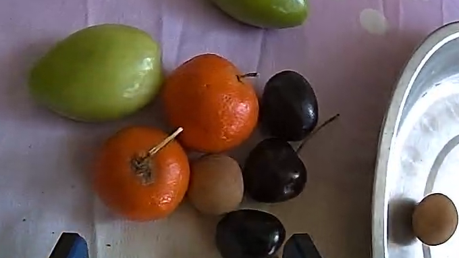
to get centred horizontally in the frame, the green fruit at (103, 73) needs to go right.
In the frame, the small brown round fruit at (216, 189) relative to the green fruit at (103, 73) is on the right.
Vertical direction of the green fruit at (103, 73) from the small brown round fruit at (216, 189) in the frame: up
